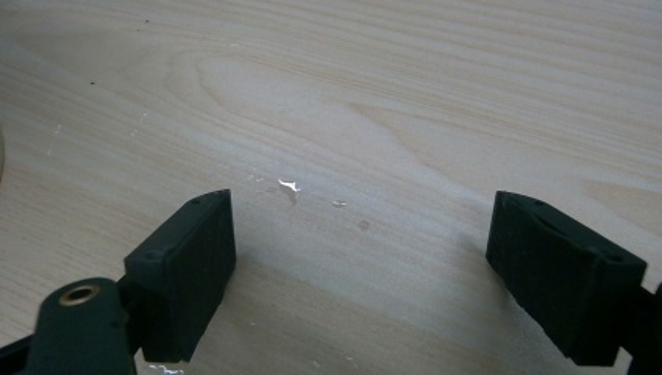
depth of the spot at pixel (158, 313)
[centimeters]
6.1 cm
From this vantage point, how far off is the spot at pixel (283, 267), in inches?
4.0 in
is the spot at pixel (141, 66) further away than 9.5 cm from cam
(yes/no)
yes
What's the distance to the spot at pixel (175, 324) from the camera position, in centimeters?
6.2 cm
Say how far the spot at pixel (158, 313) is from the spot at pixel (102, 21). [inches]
6.5 in
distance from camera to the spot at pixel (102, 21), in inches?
6.4 in
